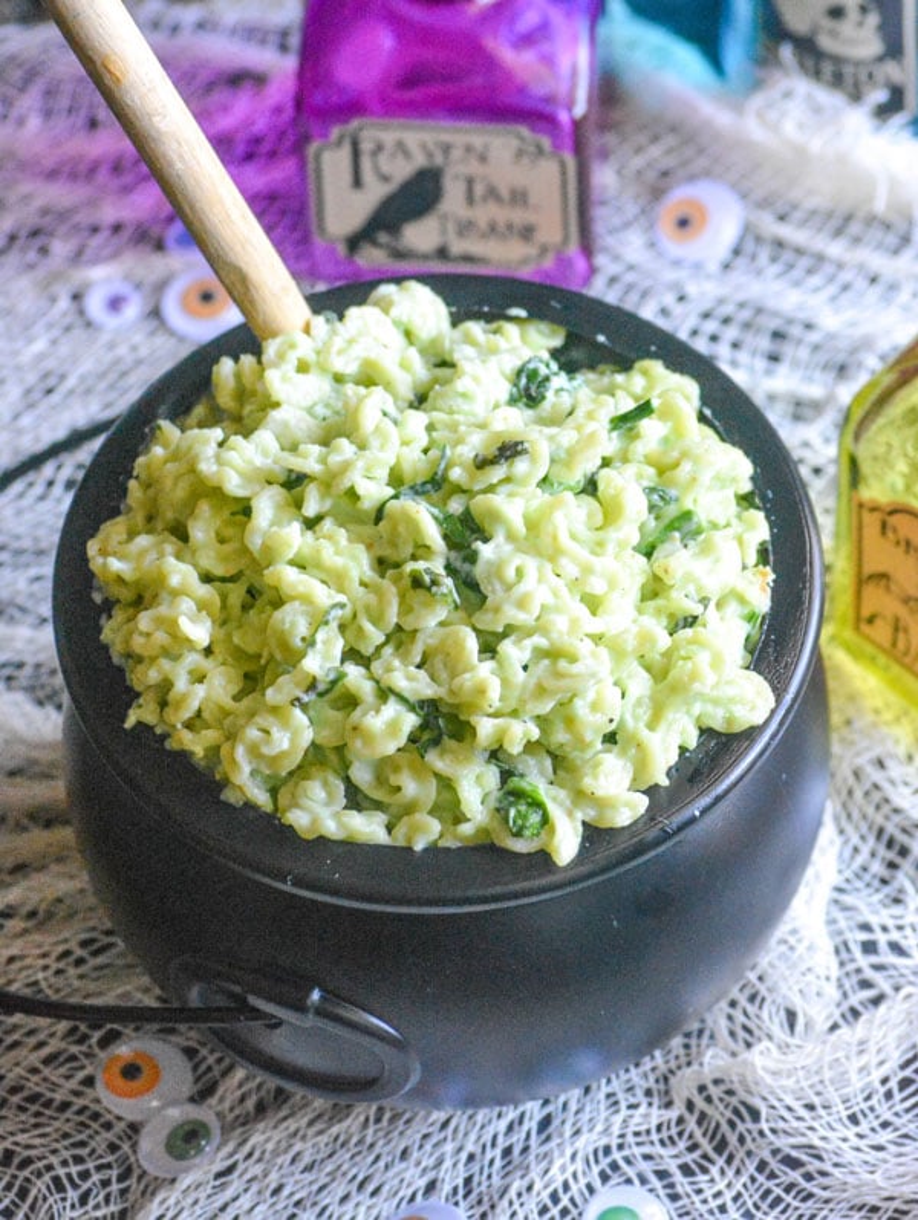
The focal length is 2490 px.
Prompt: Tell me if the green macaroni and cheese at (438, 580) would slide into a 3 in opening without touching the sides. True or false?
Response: False.

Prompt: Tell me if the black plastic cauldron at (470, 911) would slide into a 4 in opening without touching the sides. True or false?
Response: False.

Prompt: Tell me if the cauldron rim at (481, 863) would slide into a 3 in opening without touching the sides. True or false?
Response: False.

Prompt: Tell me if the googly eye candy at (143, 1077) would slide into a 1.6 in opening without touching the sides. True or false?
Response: True.

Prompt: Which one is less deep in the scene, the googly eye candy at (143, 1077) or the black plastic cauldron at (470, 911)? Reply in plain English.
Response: Looking at the googly eye candy at (143, 1077) and the black plastic cauldron at (470, 911), what sits nearer the lens is the black plastic cauldron.

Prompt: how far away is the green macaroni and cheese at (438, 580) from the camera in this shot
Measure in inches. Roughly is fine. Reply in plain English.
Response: The estimated depth of the green macaroni and cheese at (438, 580) from the camera is 20 in.

